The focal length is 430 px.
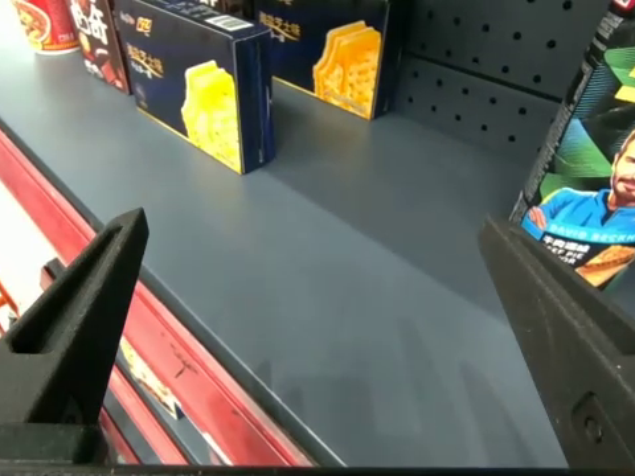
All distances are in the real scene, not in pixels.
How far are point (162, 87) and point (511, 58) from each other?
0.859 ft

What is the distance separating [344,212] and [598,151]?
145mm

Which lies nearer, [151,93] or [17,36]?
[151,93]

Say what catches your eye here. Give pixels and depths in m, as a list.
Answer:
- shelf deck (367,317): 0.239 m

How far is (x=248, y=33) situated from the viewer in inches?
10.26

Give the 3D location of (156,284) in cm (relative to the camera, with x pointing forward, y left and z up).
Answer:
(24.7, 9.4, -2.7)

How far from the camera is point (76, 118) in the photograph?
0.370 m

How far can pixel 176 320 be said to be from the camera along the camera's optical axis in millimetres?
228

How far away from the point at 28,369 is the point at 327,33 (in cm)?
36.4

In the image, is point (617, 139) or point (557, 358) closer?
point (557, 358)

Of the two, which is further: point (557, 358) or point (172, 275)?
point (172, 275)

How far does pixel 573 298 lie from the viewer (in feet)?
0.312

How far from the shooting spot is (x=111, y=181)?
310mm

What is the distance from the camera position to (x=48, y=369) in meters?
0.069

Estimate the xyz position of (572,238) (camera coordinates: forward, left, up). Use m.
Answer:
(0.237, -0.133, 0.000)

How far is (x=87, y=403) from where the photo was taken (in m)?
0.081

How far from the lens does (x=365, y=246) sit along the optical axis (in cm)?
27.7

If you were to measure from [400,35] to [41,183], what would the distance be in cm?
30.2
